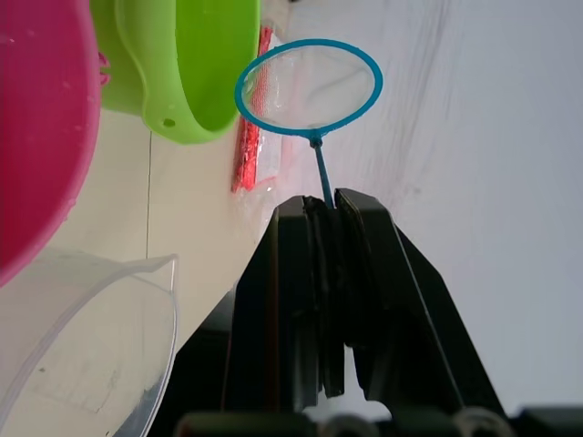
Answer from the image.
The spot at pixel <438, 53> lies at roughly sixty-three centimetres from the camera.
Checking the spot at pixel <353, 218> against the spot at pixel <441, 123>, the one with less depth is the spot at pixel <353, 218>.
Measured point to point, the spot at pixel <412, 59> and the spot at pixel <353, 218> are sixty-seven centimetres apart.
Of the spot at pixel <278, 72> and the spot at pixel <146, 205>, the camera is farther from the spot at pixel <146, 205>.
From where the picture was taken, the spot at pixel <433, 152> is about sixty-six centimetres away.
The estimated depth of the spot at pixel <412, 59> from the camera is sixty-four centimetres.
